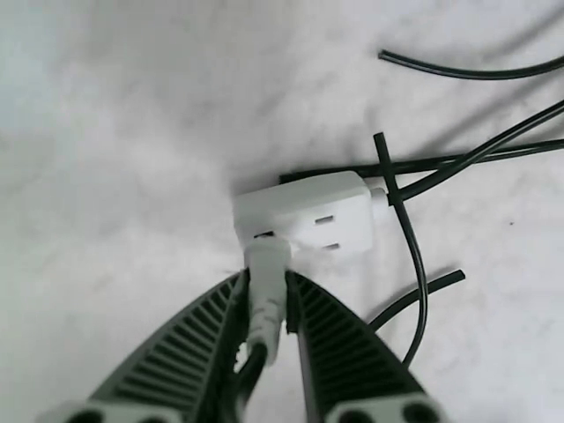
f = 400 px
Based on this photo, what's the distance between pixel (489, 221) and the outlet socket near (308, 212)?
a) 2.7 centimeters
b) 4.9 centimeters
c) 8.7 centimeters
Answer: c
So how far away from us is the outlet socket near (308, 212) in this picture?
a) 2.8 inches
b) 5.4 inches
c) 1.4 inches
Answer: b
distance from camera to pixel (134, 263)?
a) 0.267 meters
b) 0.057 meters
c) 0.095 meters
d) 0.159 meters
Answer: d
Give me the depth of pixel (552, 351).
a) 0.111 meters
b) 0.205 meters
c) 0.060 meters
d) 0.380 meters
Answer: b
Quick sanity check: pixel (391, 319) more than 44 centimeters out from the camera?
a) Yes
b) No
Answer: b
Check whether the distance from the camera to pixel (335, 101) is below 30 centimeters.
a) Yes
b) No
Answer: a
